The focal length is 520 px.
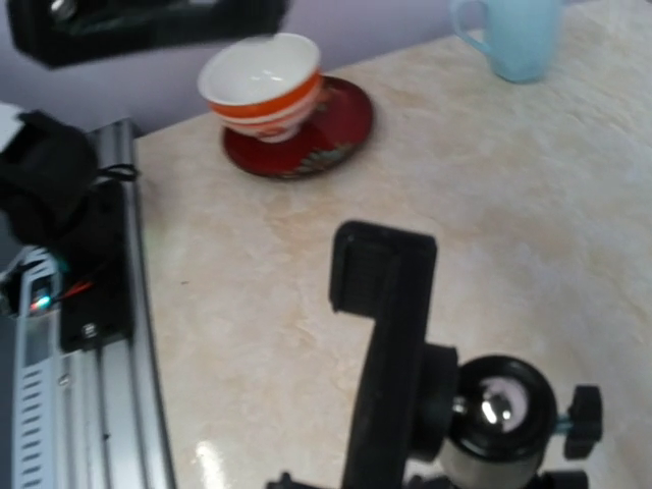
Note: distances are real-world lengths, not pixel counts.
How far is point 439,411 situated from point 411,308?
0.85 inches

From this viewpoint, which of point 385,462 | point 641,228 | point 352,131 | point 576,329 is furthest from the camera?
point 352,131

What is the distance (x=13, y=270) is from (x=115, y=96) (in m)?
0.240

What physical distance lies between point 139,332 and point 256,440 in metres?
0.142

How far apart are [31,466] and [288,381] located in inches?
8.46

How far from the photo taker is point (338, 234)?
0.401ft

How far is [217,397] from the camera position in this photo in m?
0.370

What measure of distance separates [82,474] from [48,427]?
2.14 inches

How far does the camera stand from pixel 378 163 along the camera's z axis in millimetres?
490

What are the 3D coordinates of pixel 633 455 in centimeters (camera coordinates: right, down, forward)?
(20.2, 13.7, 29.3)

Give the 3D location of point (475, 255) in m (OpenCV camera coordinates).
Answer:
(0.124, 0.008, 0.409)

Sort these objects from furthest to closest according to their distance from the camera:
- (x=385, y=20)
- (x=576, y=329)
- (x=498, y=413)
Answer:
(x=385, y=20)
(x=576, y=329)
(x=498, y=413)

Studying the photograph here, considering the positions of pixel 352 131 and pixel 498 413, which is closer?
pixel 498 413

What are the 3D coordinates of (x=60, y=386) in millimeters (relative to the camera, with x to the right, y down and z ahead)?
(-215, 117, 394)

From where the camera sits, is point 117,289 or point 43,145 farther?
point 117,289

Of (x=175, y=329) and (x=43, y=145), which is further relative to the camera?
(x=175, y=329)

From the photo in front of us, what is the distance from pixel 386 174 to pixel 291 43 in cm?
16.4

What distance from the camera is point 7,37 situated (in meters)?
0.498

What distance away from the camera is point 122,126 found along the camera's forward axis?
0.605 metres

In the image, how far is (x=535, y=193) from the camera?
17.22 inches

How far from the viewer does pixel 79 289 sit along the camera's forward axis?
0.442m

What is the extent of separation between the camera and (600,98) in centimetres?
49.9

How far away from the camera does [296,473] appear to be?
32.8cm
